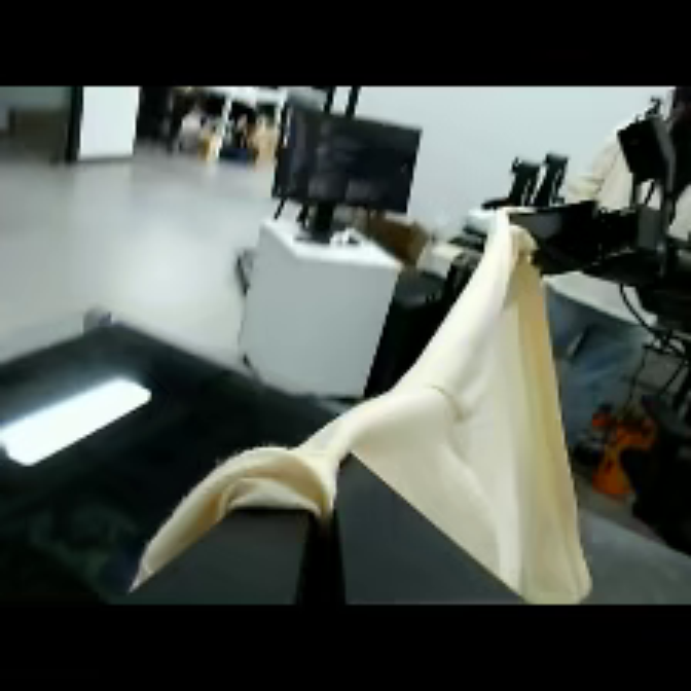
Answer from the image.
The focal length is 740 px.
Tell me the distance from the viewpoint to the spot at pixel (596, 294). 227.2 centimetres
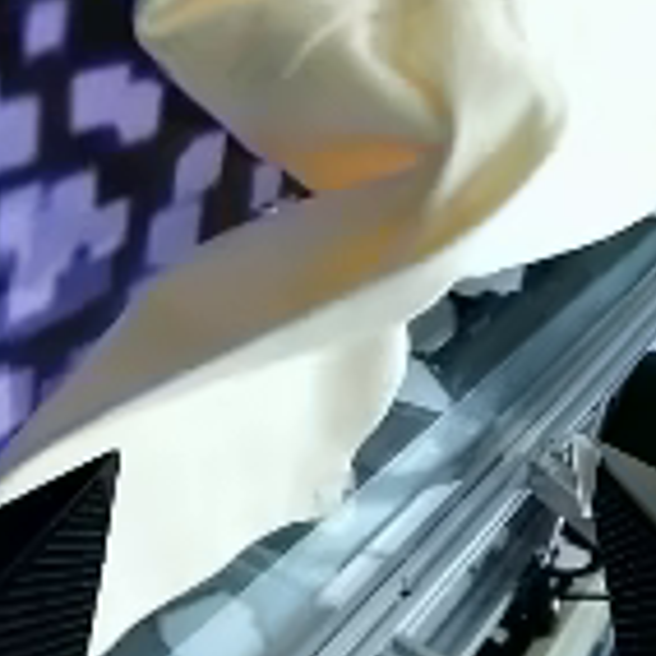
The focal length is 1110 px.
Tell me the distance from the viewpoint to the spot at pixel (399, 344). 37.9 centimetres
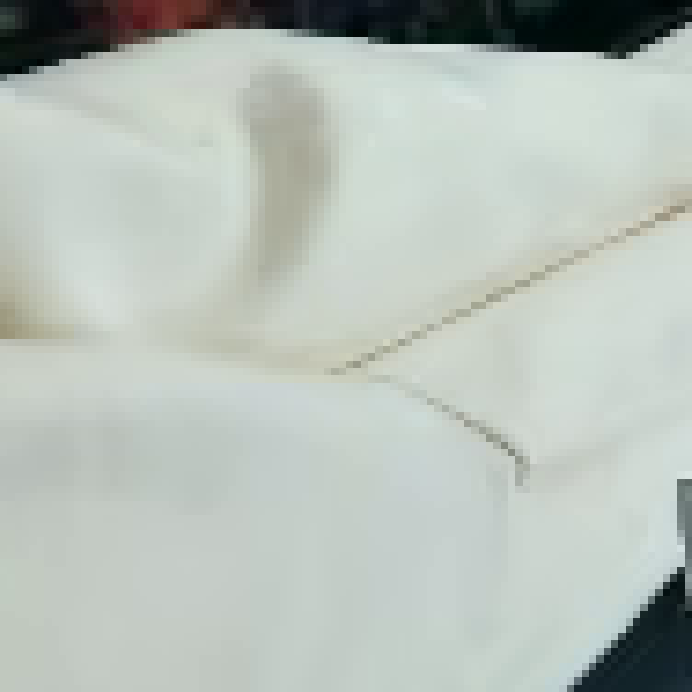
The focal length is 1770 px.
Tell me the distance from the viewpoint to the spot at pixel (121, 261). 29.3 centimetres
